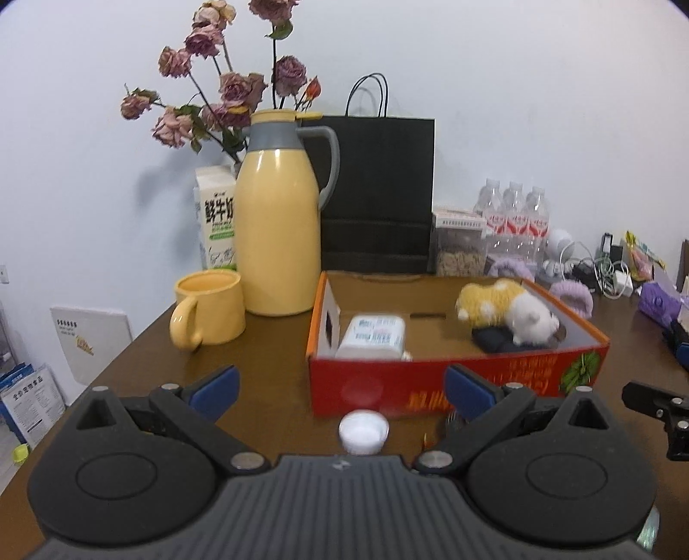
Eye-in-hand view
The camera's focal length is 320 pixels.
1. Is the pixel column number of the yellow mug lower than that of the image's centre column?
yes
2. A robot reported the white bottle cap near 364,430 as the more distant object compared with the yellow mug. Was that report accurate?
no
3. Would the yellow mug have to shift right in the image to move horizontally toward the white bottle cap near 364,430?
yes
